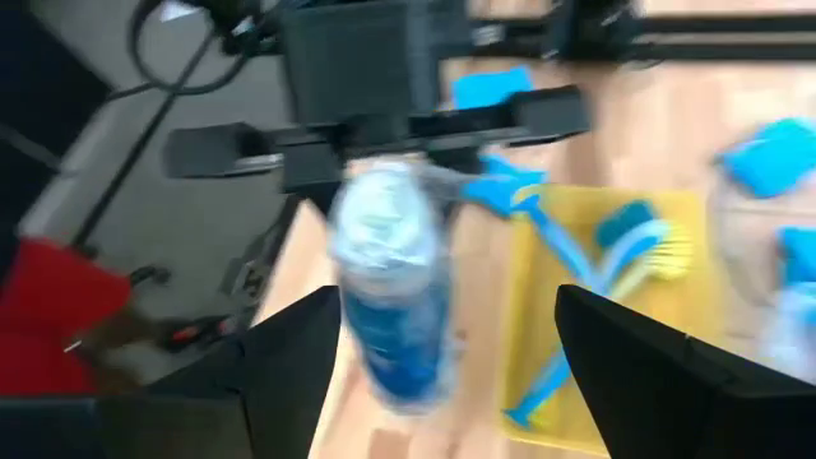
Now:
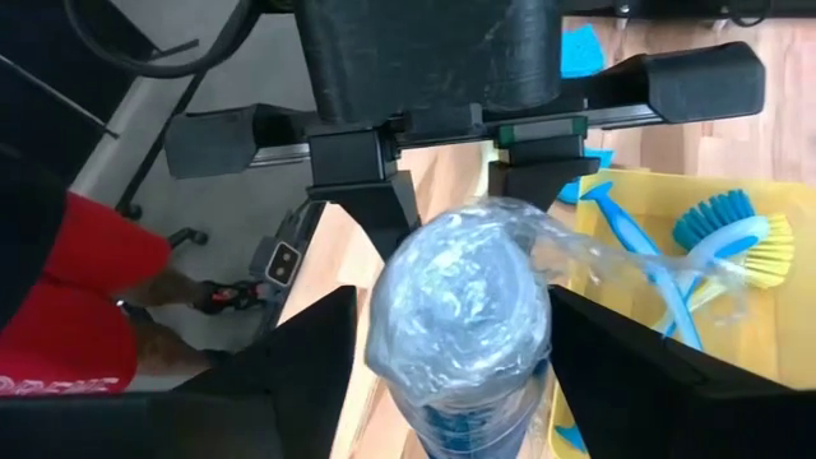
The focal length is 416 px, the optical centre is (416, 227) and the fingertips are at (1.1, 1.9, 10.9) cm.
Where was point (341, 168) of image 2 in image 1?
[304, 170]
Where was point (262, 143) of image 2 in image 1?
[242, 152]
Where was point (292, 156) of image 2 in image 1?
[265, 164]
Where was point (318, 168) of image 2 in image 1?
[287, 169]
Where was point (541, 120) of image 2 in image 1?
[451, 136]
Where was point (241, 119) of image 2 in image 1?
[226, 132]
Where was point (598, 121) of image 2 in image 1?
[496, 135]
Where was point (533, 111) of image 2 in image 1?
[444, 128]
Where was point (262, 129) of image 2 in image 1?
[241, 142]
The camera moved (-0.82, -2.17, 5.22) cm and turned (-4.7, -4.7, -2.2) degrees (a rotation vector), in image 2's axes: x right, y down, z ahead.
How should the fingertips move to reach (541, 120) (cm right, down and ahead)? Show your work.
Match in image 1: (451, 136)
Lens distortion: small
With the camera's turn undone = (451, 136) rotated by (4.7, 4.7, 2.2) degrees = (491, 100)
Disparity in x = 491 - 541 = -50 px
Pixels from centre = 491 - 416 = 75 px
Depth = (focal length * move right - pixels from centre * move ahead) / disparity = (416 * (-0.82) - 75 * 5.22) / (-50) = (-341.12 - 391.5) / (-50) = -732.62 / (-50) = 14.7 cm
Right of the camera = (x - centre x) * depth / focal length = (541 - 416) * 14.7 / 416 = 4.4 cm
Down from the camera = (y - centre y) * depth / focal length = (120 - 227) * 14.7 / 416 = -3.8 cm
Offset = (right, down, depth) - fingertips = (4.4, -3.8, 14.7) - (1.1, 1.9, 10.9) = (3.3, -5.7, 3.8) cm
Is that point where the fingertips would close? no
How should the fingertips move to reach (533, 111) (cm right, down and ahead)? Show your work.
Match in image 1: (444, 128)
Lens distortion: small
With the camera's turn undone = (444, 128) rotated by (4.7, 4.7, 2.2) degrees = (484, 92)
Disparity in x = 484 - 533 = -49 px
Pixels from centre = 484 - 416 = 68 px
Depth = (focal length * move right - pixels from centre * move ahead) / disparity = (416 * (-0.82) - 68 * 5.22) / (-49) = (-341.12 - 354.96) / (-49) = -696.08 / (-49) = 14.2 cm
Right of the camera = (x - centre x) * depth / focal length = (533 - 416) * 14.2 / 416 = 4.0 cm
Down from the camera = (y - centre y) * depth / focal length = (111 - 227) * 14.2 / 416 = -4.0 cm
Offset = (right, down, depth) - fingertips = (4.0, -4.0, 14.2) - (1.1, 1.9, 10.9) = (2.9, -5.9, 3.3) cm
Is that point where the fingertips would close? no
